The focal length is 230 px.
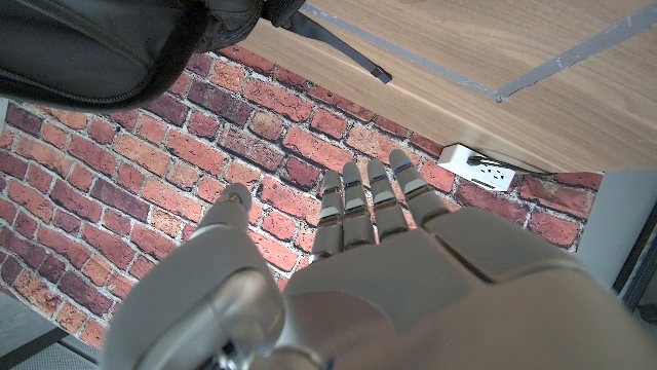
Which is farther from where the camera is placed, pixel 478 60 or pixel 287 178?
pixel 287 178

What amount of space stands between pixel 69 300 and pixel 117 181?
0.346 metres

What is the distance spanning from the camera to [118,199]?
0.649 metres

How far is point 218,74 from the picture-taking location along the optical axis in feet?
2.010

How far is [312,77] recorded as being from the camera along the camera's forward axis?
0.564m

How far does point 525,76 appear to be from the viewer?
25.7 centimetres

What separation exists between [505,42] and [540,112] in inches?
5.07

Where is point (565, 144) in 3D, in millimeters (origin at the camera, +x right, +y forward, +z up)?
(355, 336, 62)

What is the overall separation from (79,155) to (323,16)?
2.642ft

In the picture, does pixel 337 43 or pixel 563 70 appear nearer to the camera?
pixel 563 70

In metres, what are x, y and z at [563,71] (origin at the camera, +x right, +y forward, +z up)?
(0.240, 0.229, 0.110)

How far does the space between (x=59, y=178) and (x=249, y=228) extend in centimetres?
61.3

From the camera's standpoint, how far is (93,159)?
66.2 centimetres

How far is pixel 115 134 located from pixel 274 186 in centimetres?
49.4

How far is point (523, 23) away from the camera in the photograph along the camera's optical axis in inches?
8.02

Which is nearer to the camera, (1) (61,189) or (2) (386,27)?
(2) (386,27)

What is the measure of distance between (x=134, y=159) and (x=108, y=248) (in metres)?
0.251

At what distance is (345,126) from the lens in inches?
22.83

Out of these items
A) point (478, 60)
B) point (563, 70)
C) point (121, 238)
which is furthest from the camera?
point (121, 238)

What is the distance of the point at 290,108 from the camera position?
59.1 centimetres

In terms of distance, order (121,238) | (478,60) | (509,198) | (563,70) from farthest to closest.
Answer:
(121,238)
(509,198)
(478,60)
(563,70)

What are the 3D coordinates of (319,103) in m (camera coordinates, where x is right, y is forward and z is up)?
(-0.009, 0.586, 0.206)

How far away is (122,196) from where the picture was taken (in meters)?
0.647
